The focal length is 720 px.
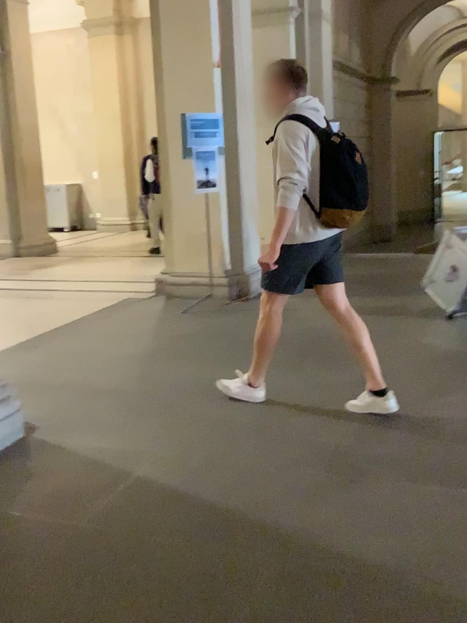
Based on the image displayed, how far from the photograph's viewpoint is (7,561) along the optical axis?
2.63 metres

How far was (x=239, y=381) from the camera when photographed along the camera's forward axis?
14.0ft

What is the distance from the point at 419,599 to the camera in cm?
235

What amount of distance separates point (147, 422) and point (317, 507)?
50.4 inches

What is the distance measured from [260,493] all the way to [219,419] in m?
0.91

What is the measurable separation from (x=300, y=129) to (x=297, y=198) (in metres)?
0.35

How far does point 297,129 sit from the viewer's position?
12.1 ft

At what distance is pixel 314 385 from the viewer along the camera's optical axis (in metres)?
4.47

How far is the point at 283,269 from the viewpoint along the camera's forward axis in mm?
3922

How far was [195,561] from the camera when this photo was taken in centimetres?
260

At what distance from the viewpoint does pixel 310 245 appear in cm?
376

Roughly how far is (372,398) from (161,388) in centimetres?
131

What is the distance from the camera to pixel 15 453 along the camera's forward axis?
360 cm

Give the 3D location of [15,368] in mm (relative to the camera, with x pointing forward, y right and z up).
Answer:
(4881, -1482, -384)

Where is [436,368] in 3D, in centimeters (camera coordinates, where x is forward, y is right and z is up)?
(463, 127, -35)

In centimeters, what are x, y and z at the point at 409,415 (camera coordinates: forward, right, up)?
(388, 92, -54)
